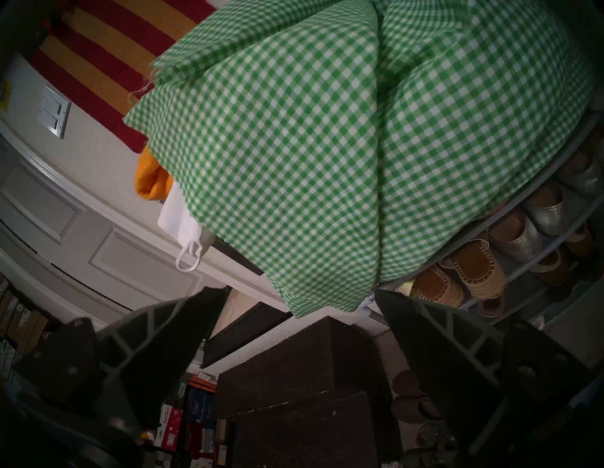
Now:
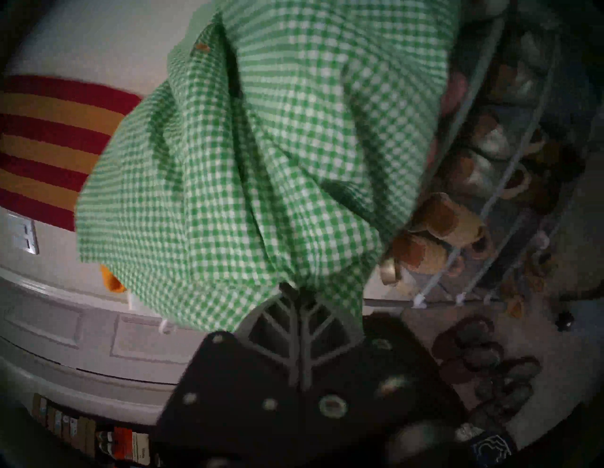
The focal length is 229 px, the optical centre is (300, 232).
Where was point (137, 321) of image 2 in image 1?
[127, 241]
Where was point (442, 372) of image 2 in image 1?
[394, 406]
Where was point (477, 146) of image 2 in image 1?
[531, 213]
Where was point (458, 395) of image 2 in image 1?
[399, 432]
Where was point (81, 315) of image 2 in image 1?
[76, 214]
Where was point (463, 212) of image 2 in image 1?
[497, 267]
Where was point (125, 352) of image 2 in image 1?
[104, 265]
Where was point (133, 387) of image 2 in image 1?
[98, 301]
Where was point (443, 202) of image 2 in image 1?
[482, 250]
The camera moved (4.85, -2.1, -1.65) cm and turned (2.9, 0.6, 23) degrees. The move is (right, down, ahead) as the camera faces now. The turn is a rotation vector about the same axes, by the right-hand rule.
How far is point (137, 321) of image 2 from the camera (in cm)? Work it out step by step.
Same point in image 1: (127, 241)
Lens distortion: too large to triangulate
Depth ≈ 121.9 cm
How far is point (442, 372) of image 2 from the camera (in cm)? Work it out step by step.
Same point in image 1: (394, 406)
Lens distortion: too large to triangulate
Depth ≈ 78.0 cm
